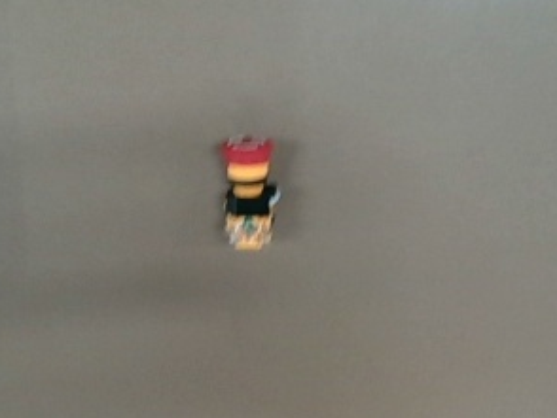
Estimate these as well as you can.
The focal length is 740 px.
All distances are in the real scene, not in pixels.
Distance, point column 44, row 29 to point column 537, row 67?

35.3 cm

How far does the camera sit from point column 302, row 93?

54.5 cm

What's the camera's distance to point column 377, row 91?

54.2 cm

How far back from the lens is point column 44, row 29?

54.6 cm

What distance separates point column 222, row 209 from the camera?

56.9 cm

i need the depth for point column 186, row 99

55.1 cm

